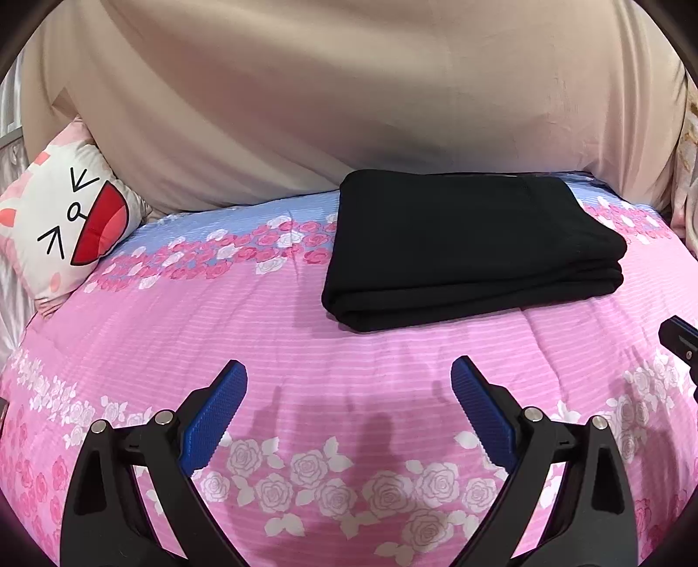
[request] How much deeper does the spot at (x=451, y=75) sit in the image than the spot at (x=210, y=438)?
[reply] about 17.8 centimetres
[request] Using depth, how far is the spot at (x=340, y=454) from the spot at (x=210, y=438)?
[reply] about 8.8 centimetres
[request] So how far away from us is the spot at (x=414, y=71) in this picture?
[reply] about 25.4 centimetres
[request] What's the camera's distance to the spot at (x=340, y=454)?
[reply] about 13.4 centimetres
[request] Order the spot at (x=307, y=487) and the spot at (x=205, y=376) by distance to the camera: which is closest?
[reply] the spot at (x=307, y=487)
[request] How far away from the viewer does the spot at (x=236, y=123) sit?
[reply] about 33.9 centimetres
